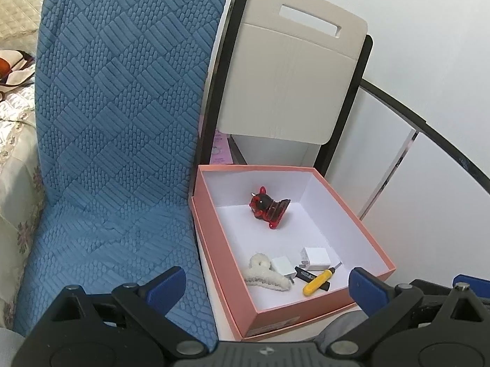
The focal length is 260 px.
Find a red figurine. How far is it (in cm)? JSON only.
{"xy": [268, 208], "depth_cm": 60.5}
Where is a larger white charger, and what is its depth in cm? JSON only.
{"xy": [315, 259], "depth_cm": 54.7}
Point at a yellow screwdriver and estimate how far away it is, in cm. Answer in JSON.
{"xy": [317, 282], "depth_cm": 49.9}
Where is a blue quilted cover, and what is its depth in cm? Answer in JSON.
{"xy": [111, 146], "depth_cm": 45.0}
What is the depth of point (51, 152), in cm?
38.8
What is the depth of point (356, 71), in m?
0.539
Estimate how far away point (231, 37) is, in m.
0.403
